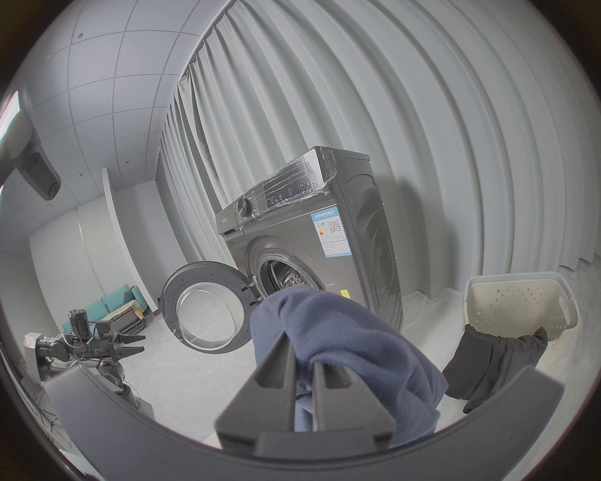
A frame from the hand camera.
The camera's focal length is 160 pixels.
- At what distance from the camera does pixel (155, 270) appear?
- 3.237 metres.
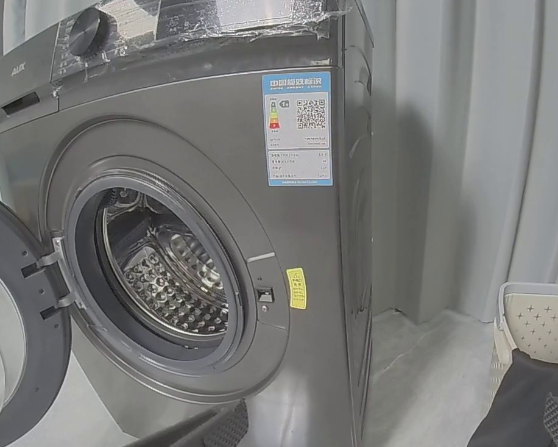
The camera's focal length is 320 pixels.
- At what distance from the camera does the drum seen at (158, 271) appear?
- 0.799 metres.
